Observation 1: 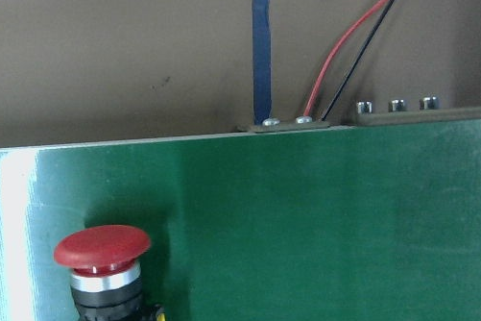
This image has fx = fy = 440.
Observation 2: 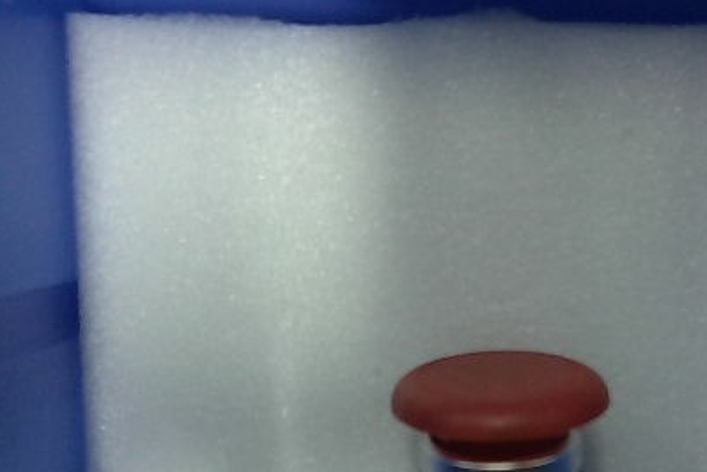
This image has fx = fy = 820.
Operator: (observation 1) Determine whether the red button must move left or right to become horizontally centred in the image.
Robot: Right
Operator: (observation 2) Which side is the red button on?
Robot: Right
